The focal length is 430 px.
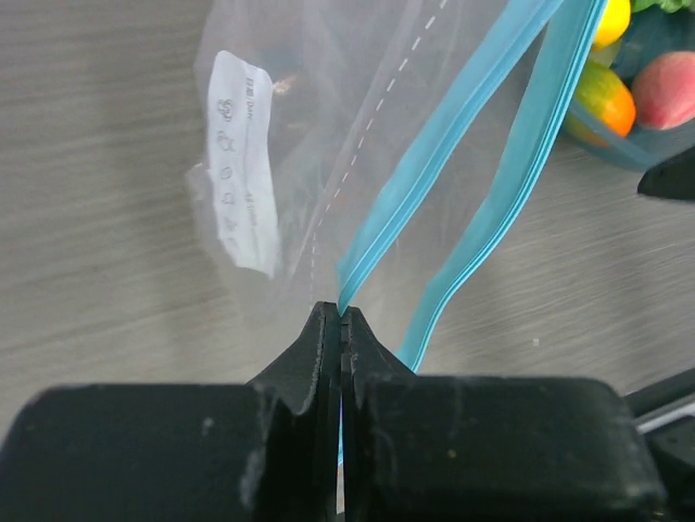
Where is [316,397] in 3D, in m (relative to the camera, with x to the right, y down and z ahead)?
(-0.006, 0.024, 0.075)

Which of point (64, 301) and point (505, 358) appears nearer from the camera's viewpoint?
point (64, 301)

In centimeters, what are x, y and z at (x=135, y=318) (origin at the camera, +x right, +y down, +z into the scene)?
(-17.9, 4.6, 35.5)

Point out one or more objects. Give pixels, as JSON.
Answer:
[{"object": "zipper", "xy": [508, 174]}]

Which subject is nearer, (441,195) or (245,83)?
(245,83)

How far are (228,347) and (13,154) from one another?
8.96 inches

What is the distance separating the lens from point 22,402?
0.334 m

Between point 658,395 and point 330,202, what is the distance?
17.96 inches

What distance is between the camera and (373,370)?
9.1 cm

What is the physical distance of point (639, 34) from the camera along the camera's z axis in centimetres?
47.8

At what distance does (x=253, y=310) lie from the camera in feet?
1.243

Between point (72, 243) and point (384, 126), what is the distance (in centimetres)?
29.1

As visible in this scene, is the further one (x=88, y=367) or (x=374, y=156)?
(x=374, y=156)

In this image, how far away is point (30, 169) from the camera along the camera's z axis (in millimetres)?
334

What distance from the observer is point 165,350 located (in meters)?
0.361

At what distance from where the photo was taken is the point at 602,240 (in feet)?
1.565

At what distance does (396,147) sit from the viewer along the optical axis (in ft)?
1.359

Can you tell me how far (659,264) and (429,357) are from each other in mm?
312
